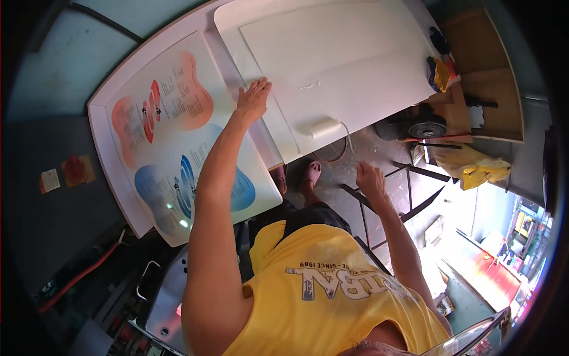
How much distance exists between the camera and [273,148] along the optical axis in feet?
1.96

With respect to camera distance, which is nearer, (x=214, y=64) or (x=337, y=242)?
(x=337, y=242)

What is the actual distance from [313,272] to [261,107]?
419mm

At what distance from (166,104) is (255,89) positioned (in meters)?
0.32

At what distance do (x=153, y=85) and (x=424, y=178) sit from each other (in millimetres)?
2341

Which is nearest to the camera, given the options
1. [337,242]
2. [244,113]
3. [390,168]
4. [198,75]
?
[337,242]

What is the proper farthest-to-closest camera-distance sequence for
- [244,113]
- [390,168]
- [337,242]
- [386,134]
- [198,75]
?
[390,168] → [386,134] → [198,75] → [244,113] → [337,242]

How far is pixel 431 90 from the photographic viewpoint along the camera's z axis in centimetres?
57.2

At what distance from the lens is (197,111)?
517mm

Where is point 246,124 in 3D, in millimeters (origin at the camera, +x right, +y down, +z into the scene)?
(-78, -120, 440)

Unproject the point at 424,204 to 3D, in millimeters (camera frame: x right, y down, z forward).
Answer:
(806, 178, 748)

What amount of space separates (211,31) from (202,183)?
546 millimetres

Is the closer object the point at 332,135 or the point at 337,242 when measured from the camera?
the point at 337,242

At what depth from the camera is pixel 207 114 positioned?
0.52 metres

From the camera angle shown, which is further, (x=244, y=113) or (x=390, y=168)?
(x=390, y=168)

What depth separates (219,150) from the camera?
14.83 inches

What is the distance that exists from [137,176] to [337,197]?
1413 millimetres

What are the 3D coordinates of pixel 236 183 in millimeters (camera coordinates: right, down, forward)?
(-134, 36, 578)

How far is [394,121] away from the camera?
130.5 cm

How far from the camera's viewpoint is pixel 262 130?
0.57 meters

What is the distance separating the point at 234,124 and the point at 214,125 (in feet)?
0.50

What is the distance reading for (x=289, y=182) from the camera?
1.47 meters

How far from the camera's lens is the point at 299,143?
0.60 metres
